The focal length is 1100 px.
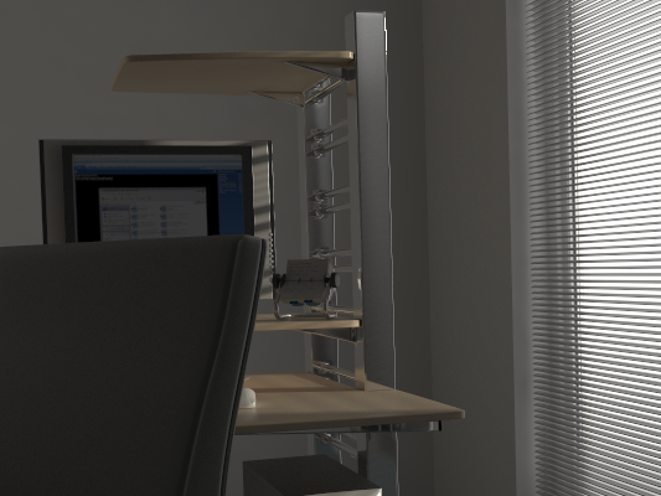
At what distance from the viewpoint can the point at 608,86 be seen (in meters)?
3.41

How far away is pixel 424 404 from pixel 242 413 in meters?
0.35

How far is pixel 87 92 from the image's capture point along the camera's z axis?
412cm

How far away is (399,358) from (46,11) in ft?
6.07

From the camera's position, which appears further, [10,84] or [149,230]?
[10,84]

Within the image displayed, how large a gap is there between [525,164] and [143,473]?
2.69 metres

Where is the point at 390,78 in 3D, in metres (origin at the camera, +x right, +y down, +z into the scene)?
(0.24, -0.67, 4.43)

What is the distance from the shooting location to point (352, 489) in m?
2.19

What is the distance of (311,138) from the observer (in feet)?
9.47

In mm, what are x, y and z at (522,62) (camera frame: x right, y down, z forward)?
(649, -624, 3714)

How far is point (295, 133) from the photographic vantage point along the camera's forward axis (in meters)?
4.33

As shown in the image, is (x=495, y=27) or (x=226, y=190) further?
(x=495, y=27)

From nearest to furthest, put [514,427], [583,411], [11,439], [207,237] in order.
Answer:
1. [207,237]
2. [11,439]
3. [583,411]
4. [514,427]

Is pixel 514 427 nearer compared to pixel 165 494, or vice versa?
pixel 165 494

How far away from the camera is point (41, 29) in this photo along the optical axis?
4091mm

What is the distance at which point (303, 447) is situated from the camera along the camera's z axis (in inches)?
169

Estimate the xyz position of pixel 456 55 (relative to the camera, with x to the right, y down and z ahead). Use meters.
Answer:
(0.47, -0.72, 4.13)

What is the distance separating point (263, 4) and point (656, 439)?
7.53 ft

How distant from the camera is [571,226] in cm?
363

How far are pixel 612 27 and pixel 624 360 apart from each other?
1001 millimetres

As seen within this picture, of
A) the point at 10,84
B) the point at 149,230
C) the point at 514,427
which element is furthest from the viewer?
the point at 10,84

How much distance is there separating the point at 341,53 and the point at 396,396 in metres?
0.75

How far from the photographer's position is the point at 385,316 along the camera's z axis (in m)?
2.44
